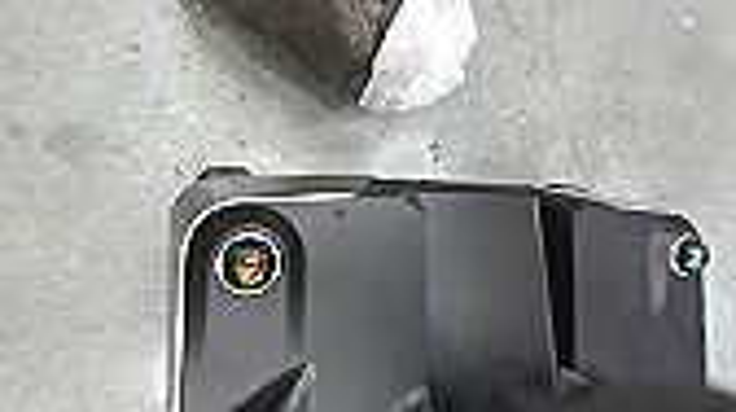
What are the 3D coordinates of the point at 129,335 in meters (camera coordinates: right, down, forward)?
(-0.349, 0.189, 0.581)

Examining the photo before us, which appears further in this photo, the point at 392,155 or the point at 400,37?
the point at 392,155

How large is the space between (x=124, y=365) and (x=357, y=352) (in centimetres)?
40.9

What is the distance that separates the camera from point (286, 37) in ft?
1.582

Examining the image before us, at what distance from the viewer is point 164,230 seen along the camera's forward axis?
1.902 feet

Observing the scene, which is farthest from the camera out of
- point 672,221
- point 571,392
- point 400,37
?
point 672,221

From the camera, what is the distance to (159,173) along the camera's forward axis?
22.51 inches

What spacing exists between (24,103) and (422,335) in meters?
0.580

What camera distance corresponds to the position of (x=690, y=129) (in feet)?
3.106

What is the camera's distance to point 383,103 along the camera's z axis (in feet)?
1.693

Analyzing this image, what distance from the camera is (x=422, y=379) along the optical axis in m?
0.407

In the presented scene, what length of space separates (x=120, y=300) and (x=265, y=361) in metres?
0.342

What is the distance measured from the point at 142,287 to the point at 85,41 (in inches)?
13.63

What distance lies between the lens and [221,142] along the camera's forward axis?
1.942 feet

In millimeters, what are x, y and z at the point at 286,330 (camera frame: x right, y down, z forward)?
(-74, 114, 361)

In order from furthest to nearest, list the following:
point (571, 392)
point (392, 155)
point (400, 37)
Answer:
point (392, 155)
point (400, 37)
point (571, 392)

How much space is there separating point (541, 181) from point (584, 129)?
0.517 ft

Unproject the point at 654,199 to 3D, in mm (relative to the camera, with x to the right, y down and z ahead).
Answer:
(671, -16, 928)

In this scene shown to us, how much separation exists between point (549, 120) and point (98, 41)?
0.780 metres

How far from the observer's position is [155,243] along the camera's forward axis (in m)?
0.579

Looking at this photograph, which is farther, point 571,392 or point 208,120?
point 208,120

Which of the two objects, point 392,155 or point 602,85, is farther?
point 602,85

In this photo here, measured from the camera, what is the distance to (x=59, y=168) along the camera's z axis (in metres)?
0.534
